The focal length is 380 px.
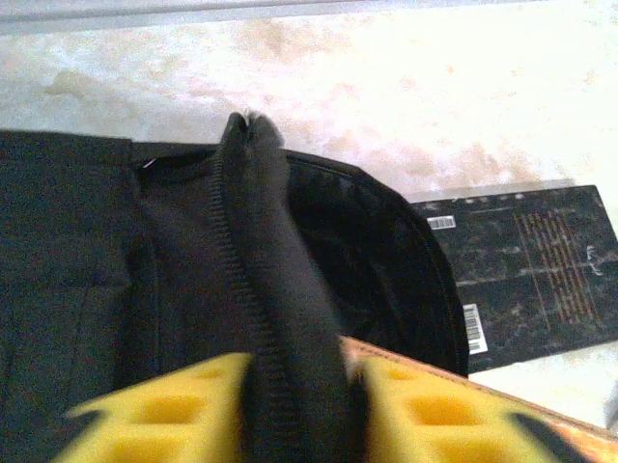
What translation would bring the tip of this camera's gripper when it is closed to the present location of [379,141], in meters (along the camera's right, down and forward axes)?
(0.072, -0.123, 0.267)

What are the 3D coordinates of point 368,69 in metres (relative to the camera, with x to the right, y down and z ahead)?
(0.067, -0.167, 0.384)

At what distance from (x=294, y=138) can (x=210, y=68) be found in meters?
0.103

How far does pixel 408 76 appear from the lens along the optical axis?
391 millimetres

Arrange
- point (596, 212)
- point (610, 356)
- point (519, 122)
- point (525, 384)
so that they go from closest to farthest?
1. point (525, 384)
2. point (610, 356)
3. point (596, 212)
4. point (519, 122)

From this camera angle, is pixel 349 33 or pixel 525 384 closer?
pixel 525 384

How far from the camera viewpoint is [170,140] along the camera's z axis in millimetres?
323

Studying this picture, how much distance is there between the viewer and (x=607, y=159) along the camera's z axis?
1.340 feet

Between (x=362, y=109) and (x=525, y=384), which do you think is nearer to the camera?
(x=525, y=384)

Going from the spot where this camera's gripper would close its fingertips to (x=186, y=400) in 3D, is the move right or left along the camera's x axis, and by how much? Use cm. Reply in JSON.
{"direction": "left", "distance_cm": 2.2}

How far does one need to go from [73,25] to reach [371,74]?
0.282m

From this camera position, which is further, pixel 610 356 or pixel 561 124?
pixel 561 124

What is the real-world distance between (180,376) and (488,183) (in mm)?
367

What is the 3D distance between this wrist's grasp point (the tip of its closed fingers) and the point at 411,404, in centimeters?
3.3

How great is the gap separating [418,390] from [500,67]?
455 millimetres

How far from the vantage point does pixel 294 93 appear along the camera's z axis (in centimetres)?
36.0

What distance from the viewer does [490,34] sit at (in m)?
0.432

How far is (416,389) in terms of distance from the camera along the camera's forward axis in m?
0.072

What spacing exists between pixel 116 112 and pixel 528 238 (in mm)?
379

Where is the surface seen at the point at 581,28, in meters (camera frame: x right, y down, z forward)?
(0.344, -0.255, 0.464)

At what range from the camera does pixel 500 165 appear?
38.0 cm

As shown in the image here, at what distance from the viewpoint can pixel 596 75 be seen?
1.457 feet

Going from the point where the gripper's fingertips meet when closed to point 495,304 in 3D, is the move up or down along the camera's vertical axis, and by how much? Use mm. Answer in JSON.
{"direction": "down", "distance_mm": 24}

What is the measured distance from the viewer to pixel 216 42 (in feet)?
1.185

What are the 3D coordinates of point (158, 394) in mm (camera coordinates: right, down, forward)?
(-27, 30, 71)

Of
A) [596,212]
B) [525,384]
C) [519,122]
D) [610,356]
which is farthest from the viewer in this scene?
[519,122]

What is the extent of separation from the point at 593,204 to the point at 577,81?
0.552ft
